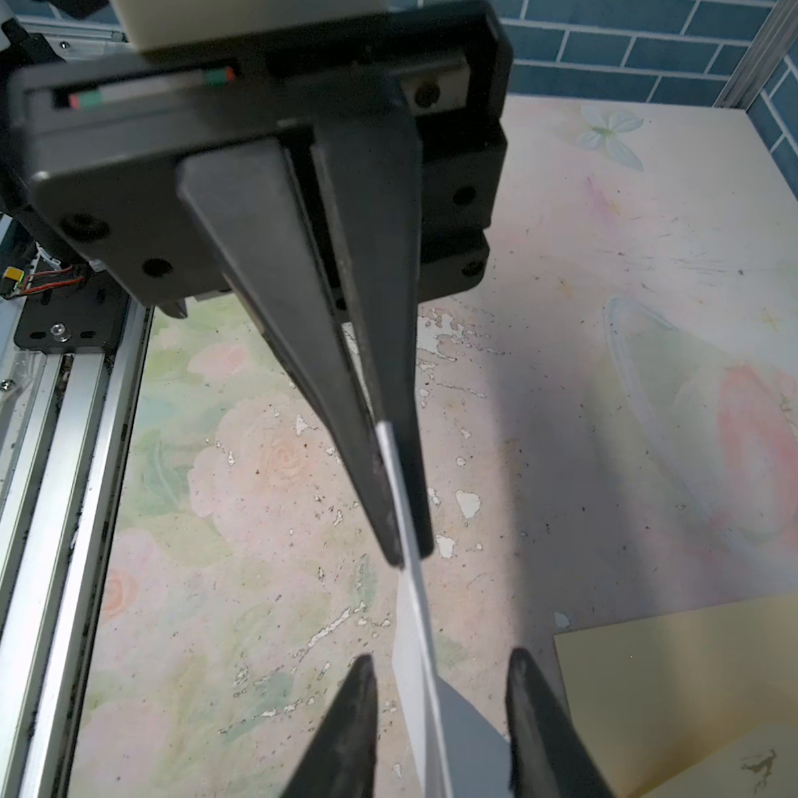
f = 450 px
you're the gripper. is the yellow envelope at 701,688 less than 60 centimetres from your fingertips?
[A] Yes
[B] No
[A] Yes
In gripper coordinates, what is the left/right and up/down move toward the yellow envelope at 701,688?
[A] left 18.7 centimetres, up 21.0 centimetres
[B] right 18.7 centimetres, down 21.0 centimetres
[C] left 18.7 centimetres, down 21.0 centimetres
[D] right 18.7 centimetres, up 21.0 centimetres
[B] right 18.7 centimetres, down 21.0 centimetres
